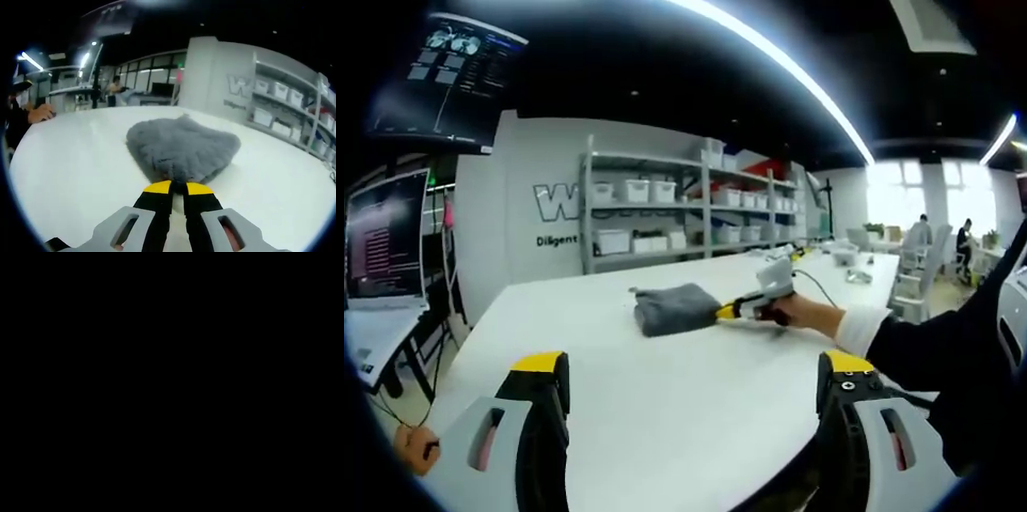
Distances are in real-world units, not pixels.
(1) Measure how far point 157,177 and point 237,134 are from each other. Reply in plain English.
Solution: Looks like 0.48 m.
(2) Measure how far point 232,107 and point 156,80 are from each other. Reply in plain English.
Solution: Looks like 2.93 m.
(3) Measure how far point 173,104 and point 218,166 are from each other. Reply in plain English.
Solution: Looks like 2.66 m.
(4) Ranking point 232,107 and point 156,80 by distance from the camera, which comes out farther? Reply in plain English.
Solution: My answer is point 156,80.
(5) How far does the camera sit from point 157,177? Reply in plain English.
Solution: Point 157,177 sits about 0.16 m away.
